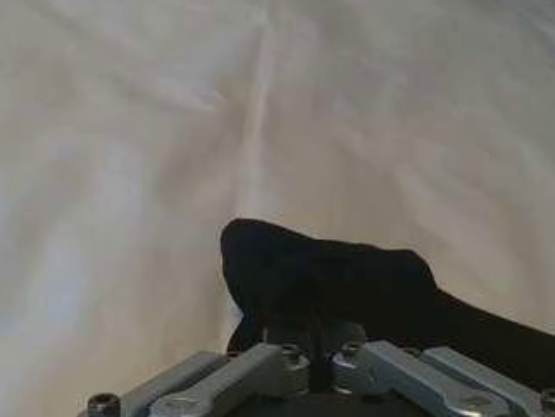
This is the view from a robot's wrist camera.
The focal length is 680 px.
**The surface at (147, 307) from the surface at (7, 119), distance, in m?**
Roughly 0.129 m in a straight line.

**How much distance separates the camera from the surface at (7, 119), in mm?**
Close to 310 mm.

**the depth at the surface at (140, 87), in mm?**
Its depth is about 373 mm.

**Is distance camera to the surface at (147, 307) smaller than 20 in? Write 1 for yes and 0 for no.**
1

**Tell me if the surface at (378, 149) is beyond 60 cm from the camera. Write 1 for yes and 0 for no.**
0

